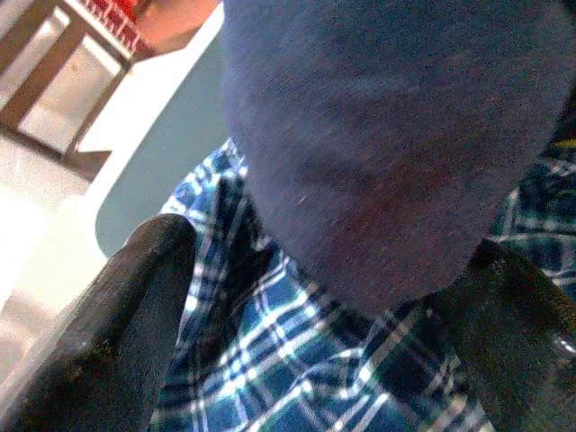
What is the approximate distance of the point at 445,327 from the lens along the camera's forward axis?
3.55 inches

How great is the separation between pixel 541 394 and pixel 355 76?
0.064 m

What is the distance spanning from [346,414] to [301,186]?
6.3 cm

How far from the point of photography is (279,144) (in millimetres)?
72

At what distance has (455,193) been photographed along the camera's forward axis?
0.222 feet

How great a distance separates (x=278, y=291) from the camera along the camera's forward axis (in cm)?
12.0

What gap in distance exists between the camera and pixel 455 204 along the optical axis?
0.069 metres

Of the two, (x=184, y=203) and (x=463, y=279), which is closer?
(x=463, y=279)

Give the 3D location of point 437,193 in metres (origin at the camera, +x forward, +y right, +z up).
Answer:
(0.067, 0.027, 0.004)

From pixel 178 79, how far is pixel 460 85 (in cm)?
23.3

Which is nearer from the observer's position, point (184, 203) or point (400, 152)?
point (400, 152)

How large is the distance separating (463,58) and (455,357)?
0.071m

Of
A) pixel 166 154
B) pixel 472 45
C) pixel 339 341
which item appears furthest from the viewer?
pixel 166 154

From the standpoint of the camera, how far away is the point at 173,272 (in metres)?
0.080

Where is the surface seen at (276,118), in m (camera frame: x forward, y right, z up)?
(0.071, -0.003, 0.019)

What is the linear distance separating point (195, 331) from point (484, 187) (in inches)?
3.99

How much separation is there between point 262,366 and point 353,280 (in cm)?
5.4

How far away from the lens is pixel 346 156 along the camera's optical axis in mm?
65

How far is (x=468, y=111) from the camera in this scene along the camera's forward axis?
2.45 inches

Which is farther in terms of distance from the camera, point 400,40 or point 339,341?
point 339,341

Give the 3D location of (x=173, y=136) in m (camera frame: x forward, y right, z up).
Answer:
(0.260, -0.085, 0.058)

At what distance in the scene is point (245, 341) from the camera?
4.68 inches

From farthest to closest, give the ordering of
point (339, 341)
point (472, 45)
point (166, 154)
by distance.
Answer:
1. point (166, 154)
2. point (339, 341)
3. point (472, 45)
